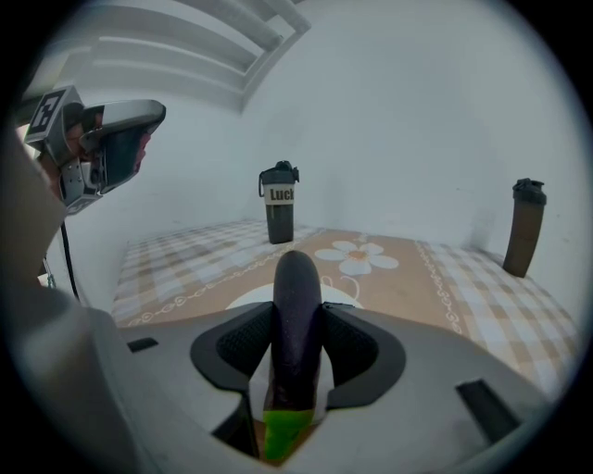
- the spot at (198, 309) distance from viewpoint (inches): 5.6
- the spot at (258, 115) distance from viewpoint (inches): 24.0
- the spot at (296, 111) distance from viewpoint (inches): 19.6
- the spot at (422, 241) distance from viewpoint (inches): 14.5
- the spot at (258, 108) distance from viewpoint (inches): 23.6
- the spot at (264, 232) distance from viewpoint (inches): 19.3
